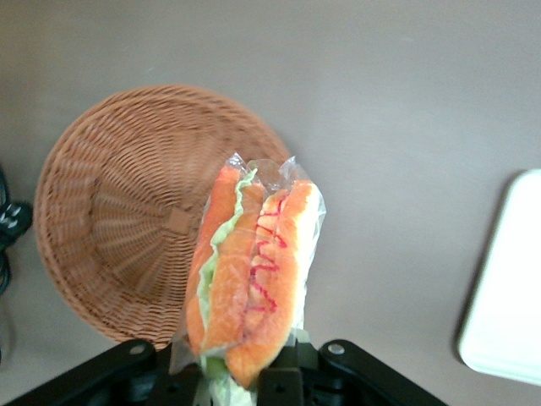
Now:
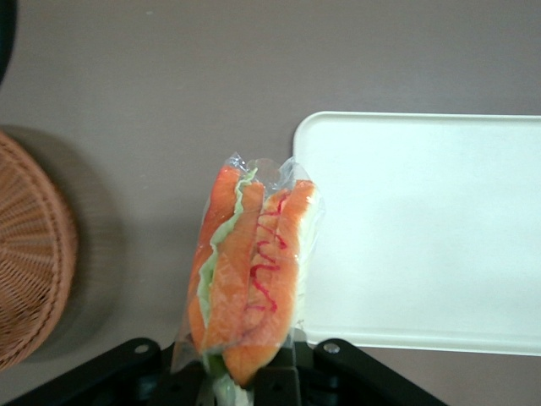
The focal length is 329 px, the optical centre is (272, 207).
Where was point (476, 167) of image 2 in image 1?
out of view
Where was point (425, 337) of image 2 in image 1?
out of view
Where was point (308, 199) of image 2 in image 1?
moved
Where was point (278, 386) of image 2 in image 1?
on the gripper
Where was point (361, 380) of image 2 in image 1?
on the gripper
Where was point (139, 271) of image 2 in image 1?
[329, 276]
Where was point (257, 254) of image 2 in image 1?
moved
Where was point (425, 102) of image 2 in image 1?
out of view
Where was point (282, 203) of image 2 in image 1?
moved
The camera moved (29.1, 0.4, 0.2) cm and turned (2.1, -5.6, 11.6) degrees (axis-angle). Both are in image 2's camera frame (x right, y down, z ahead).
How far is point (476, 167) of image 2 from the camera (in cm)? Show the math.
Same point in image 1: out of view, so can't triangulate
Estimated depth ~ 36.0 cm
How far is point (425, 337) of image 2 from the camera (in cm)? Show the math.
Same point in image 1: out of view, so can't triangulate
Estimated depth ~ 38.2 cm
